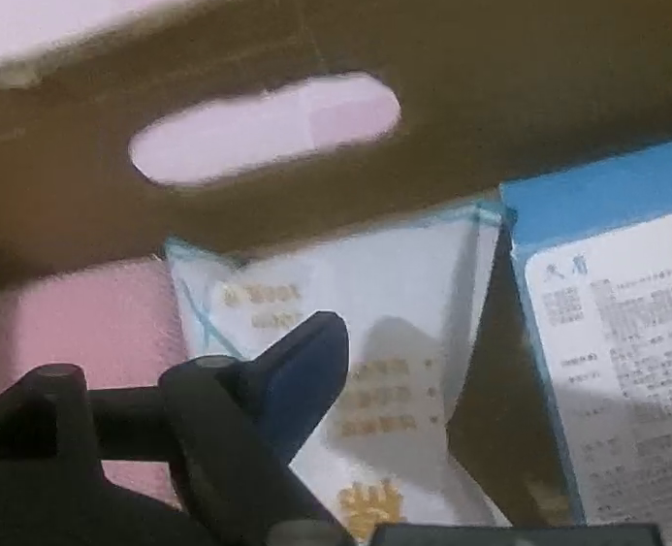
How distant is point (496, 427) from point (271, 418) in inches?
4.45

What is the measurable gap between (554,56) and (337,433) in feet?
0.349

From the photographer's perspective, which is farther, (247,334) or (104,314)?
(104,314)

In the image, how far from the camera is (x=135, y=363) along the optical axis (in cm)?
21.5

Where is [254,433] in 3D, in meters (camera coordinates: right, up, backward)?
(-0.010, -0.019, -0.083)

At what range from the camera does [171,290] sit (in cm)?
22.7

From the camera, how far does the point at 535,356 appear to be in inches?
7.33

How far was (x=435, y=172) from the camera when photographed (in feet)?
0.671

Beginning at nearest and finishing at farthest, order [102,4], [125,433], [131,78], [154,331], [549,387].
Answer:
[125,433] → [131,78] → [549,387] → [154,331] → [102,4]

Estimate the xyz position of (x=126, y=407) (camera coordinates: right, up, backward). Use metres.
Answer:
(-0.028, -0.018, -0.091)

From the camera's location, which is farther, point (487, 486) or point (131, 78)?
point (487, 486)

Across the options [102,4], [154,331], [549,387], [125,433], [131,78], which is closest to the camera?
[125,433]

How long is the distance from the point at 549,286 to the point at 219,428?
129 mm

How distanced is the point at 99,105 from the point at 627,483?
0.519 ft

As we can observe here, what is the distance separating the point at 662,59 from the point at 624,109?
0.021 metres

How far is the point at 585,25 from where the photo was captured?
0.500ft

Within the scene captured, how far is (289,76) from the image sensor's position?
16.4 cm

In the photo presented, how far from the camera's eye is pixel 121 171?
0.192 metres

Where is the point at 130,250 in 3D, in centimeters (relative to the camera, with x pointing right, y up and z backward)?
(-6.7, 0.6, -22.9)

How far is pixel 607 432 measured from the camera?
17.3 cm

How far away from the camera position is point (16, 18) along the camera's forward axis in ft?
1.124

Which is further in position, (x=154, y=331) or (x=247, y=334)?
(x=154, y=331)

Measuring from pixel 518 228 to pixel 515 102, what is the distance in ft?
0.124
